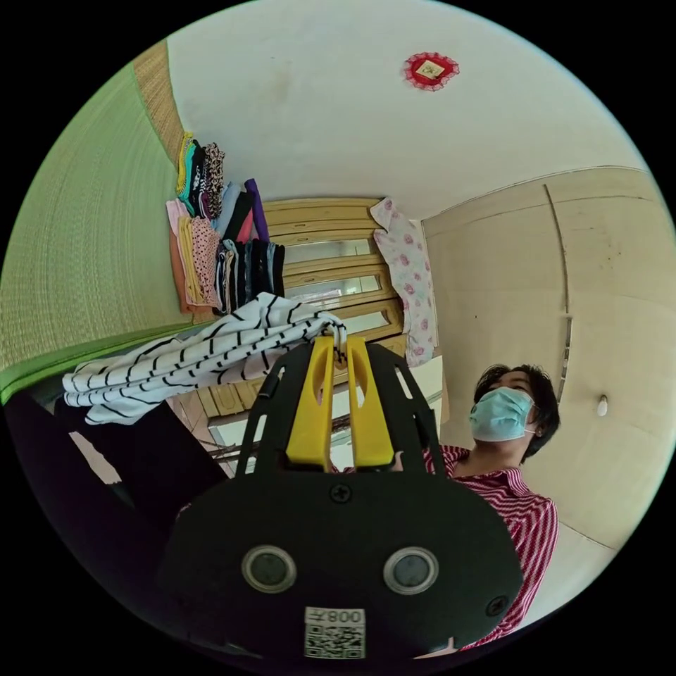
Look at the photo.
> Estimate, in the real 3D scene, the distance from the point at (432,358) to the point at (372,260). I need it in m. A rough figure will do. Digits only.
1.22
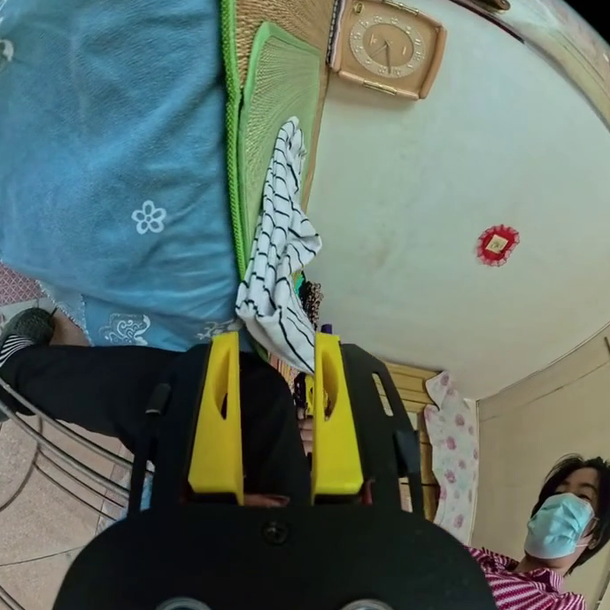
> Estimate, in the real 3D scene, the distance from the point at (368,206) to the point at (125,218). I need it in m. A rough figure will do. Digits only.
1.16
